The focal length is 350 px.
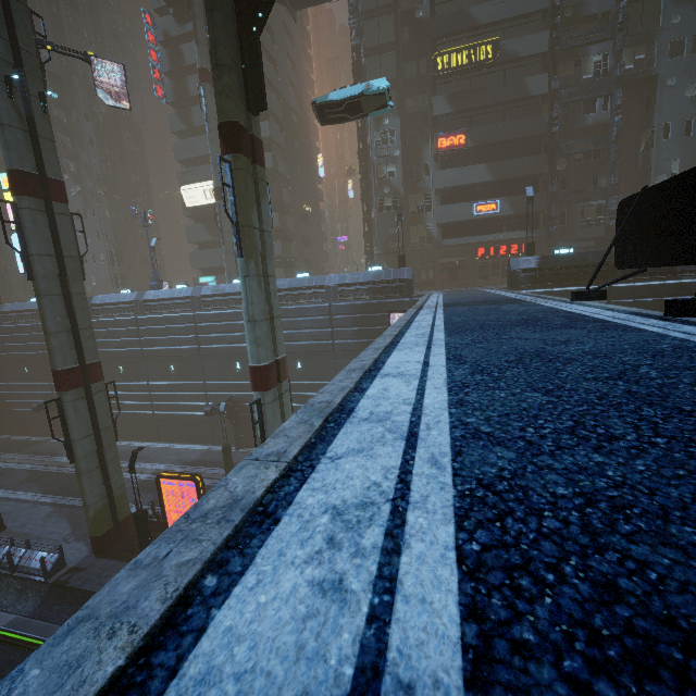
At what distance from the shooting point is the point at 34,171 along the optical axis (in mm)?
15836

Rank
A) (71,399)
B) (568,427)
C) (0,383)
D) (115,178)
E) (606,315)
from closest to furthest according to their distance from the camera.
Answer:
1. (568,427)
2. (606,315)
3. (71,399)
4. (0,383)
5. (115,178)

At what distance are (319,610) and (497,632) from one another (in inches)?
19.1

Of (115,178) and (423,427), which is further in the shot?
(115,178)

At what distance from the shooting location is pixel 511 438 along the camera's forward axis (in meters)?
1.97

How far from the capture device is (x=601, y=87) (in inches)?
1110

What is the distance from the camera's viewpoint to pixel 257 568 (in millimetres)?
1223

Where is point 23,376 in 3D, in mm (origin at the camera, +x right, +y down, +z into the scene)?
(-33581, 2981, 36000)

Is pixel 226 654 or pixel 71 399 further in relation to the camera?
pixel 71 399

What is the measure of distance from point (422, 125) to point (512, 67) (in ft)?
26.8

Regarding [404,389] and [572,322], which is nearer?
[404,389]

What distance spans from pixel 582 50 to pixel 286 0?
84.4 feet

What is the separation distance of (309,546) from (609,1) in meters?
45.1

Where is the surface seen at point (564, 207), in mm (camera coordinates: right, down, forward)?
(19784, -12843, 31734)

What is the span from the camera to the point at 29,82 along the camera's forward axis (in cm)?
1582

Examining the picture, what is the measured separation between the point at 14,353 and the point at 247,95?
128ft

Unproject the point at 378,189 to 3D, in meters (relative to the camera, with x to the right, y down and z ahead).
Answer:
(3.04, -15.52, 34.12)

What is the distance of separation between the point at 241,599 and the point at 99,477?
22391mm

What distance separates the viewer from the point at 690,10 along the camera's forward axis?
2723cm

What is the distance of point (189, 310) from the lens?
1205 inches

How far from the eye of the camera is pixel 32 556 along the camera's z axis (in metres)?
18.1

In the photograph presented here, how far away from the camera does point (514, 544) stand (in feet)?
3.94

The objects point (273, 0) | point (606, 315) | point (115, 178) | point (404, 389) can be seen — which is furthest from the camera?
point (115, 178)
